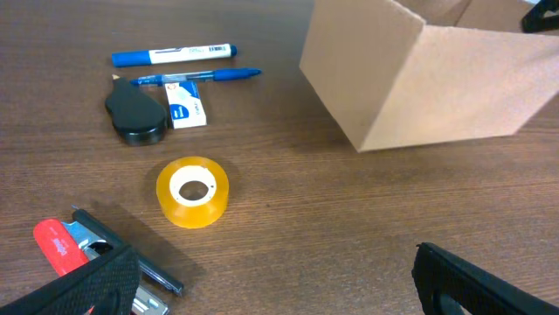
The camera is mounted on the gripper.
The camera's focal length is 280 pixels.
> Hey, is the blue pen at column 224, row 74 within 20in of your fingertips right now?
Yes.
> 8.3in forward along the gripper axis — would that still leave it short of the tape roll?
No.
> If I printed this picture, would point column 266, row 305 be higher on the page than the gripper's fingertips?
No.
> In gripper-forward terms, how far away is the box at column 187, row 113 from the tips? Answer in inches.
7.4in in the pointing direction.
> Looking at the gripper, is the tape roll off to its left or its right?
Looks like left.
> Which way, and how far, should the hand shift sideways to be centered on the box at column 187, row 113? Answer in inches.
From here, 3.4in left.
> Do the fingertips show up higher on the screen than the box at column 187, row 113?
No.
